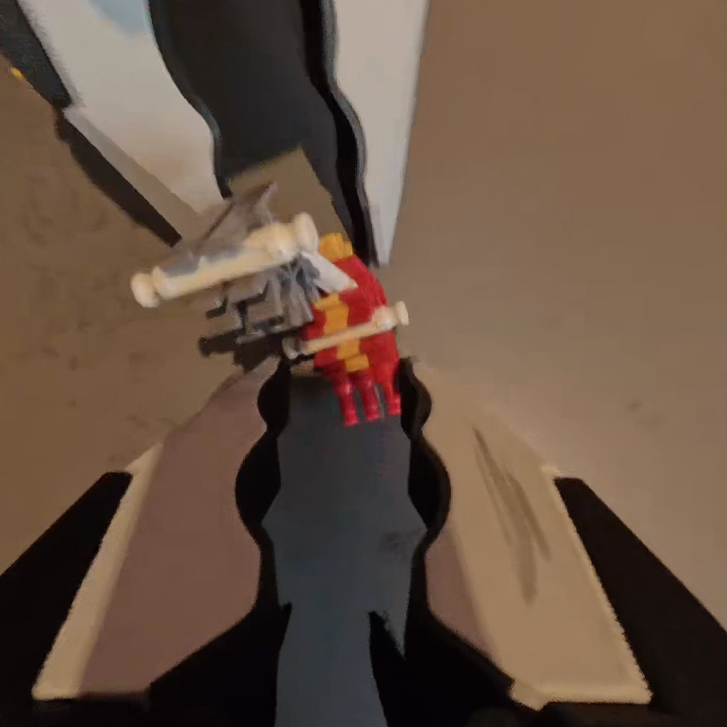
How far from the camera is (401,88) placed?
0.129m

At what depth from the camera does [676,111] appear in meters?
0.171

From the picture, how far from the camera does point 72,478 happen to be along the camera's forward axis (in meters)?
0.155

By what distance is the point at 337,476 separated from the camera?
153mm

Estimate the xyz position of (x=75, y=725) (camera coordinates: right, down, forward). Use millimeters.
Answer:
(-31, 39, 54)

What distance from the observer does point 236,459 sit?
9.5 cm

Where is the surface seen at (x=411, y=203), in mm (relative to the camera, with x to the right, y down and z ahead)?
(13, -45, 169)

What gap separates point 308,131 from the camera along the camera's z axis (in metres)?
0.175

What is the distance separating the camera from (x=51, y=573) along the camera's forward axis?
72mm

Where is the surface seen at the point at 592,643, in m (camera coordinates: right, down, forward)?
(0.028, 0.035, 0.065)

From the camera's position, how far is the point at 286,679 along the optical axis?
0.141 meters

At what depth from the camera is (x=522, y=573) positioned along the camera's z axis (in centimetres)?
7.5
